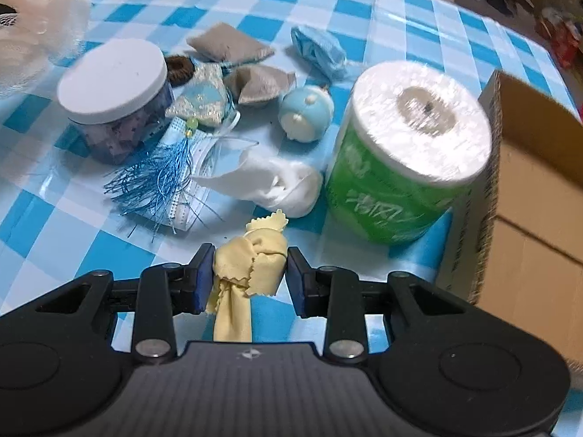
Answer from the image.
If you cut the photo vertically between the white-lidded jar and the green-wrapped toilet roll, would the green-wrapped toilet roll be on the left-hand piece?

no

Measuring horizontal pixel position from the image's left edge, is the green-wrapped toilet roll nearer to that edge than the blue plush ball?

no

